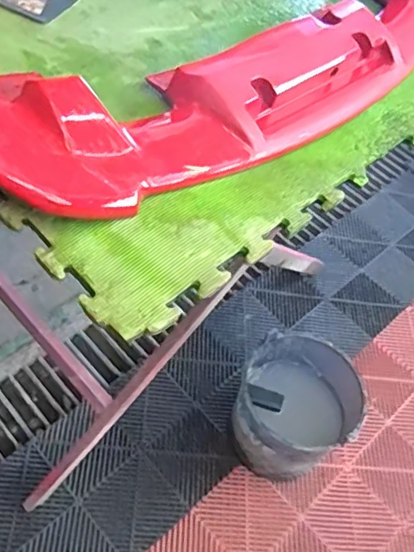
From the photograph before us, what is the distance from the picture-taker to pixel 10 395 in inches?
60.51

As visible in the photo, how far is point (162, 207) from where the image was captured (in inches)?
26.85

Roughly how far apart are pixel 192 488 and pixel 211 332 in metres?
0.437

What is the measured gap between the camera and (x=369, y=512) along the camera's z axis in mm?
1444

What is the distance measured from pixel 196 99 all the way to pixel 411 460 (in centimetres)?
121.0

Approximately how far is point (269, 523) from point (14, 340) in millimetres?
820

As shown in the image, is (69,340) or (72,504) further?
(69,340)

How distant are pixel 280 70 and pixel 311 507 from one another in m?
1.085

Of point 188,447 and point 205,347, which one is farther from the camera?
point 205,347

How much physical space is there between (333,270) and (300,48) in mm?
1117

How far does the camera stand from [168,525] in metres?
1.351

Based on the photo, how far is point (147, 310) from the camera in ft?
2.017

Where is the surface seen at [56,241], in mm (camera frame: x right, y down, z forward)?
(-166, -38, 633)

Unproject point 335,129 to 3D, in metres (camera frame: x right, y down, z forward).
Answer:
(0.191, -0.216, 0.851)

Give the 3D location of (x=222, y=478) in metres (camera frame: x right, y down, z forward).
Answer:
(0.040, 0.514, 1.440)

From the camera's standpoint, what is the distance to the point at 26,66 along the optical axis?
769 millimetres

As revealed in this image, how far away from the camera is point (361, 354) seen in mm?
1695

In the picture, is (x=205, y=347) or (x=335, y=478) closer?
(x=335, y=478)

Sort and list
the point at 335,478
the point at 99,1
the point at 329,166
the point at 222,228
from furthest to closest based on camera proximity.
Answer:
1. the point at 335,478
2. the point at 99,1
3. the point at 329,166
4. the point at 222,228

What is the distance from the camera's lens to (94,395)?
1.274 metres

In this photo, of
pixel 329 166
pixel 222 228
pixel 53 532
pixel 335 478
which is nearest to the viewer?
pixel 222 228

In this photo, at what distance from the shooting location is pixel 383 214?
205.4 cm

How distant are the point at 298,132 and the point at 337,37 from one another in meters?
0.193
